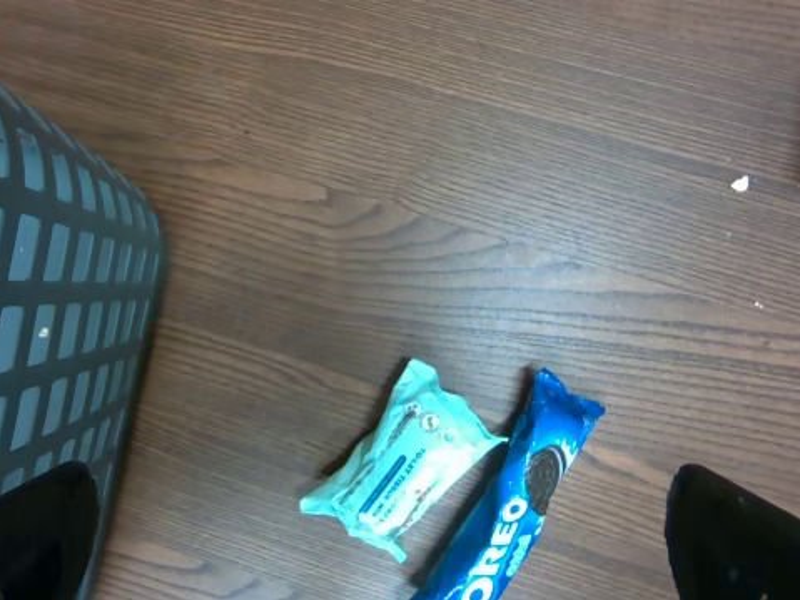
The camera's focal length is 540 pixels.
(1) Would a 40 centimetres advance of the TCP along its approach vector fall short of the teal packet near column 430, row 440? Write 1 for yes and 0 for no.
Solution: 0
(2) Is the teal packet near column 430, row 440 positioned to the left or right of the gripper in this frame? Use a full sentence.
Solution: Relative to my fingers, the teal packet near column 430, row 440 is on my right.
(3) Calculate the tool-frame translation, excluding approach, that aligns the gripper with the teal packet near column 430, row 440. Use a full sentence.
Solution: Aligning the claw with the teal packet near column 430, row 440 in the gripper's frame takes 3.6 centimetres right and 16.6 centimetres down.
